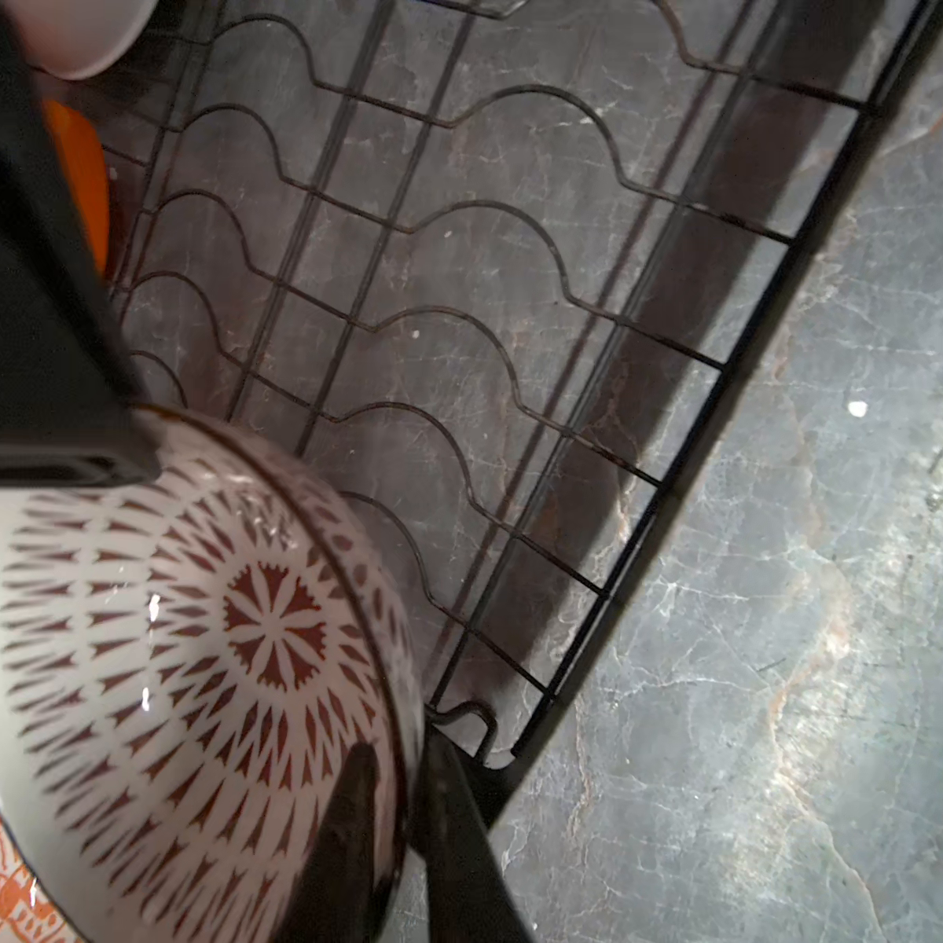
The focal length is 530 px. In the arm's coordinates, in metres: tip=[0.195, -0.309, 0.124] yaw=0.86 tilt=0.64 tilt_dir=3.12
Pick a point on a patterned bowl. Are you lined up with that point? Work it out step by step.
Patterned bowl: pixel (183, 653)
Where the gripper would land, going straight down: (525, 616)
Error right in the picture ≈ -0.076 m
Error up in the picture ≈ 0.004 m
Picture right, in the arm's axes = (cos(yaw), sin(yaw)) = (cos(0.86), sin(0.86)) = (0.652, 0.758)
Picture up, in the arm's axes = (-sin(yaw), cos(yaw)) = (-0.758, 0.652)
Move = error right × picture right + error up × picture up = -0.076 × (0.652, 0.758) + 0.004 × (-0.758, 0.652) = (-0.053, -0.055) m
Goal = tip + move = (0.195, -0.309) + (-0.053, -0.055) = (0.142, -0.364) m
Length of the move = √((-0.053)² + (-0.055)²) = 0.076 m
Lined up (within 0.02 m)? 0.076 ≥ 0.02, so no
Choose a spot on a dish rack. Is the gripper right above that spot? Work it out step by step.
Dish rack: pixel (471, 227)
Where the gripper would land, going straight down: (525, 616)
Error right in the picture ≈ -0.020 m
Error up in the picture ≈ 0.140 m
Picture right, in the arm's axes = (cos(yaw), sin(yaw)) = (cos(0.86), sin(0.86)) = (0.652, 0.758)
Picture up, in the arm's axes = (-sin(yaw), cos(yaw)) = (-0.758, 0.652)
Move = error right × picture right + error up × picture up = -0.020 × (0.652, 0.758) + 0.140 × (-0.758, 0.652) = (-0.119, 0.076) m
Goal = tip + move = (0.195, -0.309) + (-0.119, 0.076) = (0.076, -0.233) m
Length of the move = √((-0.119)² + 0.076²) = 0.141 m
Lined up (within 0.02 m)? 0.141 ≥ 0.02, so no
